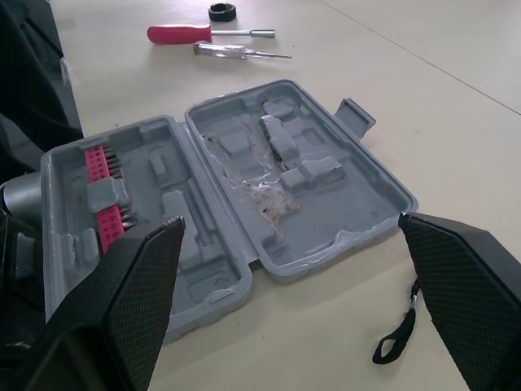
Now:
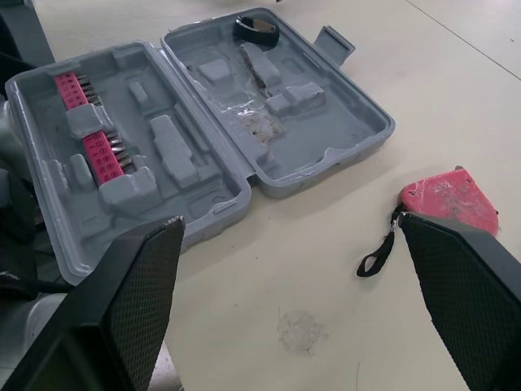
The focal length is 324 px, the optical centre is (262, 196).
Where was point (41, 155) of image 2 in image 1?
[57, 228]
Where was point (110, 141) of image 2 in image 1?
[122, 215]
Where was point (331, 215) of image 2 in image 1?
[343, 307]
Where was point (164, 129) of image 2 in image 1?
[173, 205]
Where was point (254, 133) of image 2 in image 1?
[265, 210]
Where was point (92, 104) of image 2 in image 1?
[112, 178]
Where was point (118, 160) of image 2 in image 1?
hidden
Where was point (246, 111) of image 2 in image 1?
[260, 185]
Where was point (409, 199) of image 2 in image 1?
hidden
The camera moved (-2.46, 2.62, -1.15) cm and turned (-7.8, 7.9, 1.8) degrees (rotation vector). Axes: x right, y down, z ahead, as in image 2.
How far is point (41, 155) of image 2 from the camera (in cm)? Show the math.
Same point in image 1: (57, 228)
Lens distortion: small
Corrected for the turn = (57, 228) rotated by (7.8, -7.9, -1.8) degrees = (-10, 193)
Parallax in x = -10 - 41 = -51 px
Pixels from centre = -10 - 262 = -272 px
Depth = (focal length * move right - pixels from centre * move ahead) / parallax = (324 * (-2.46) - (-272) * (-1.15)) / (-51) = (-797.04 - 312.8) / (-51) = -1109.84 / (-51) = 21.8 cm
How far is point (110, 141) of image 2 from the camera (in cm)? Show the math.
Same point in image 1: (122, 215)
Lens distortion: small
Corrected for the turn = (122, 215) rotated by (7.8, -7.9, -1.8) degrees = (65, 176)
Parallax in x = 65 - 110 = -45 px
Pixels from centre = 65 - 262 = -197 px
Depth = (focal length * move right - pixels from centre * move ahead) / parallax = (324 * (-2.46) - (-197) * (-1.15)) / (-45) = (-797.04 - 226.55) / (-45) = -1023.59 / (-45) = 22.7 cm
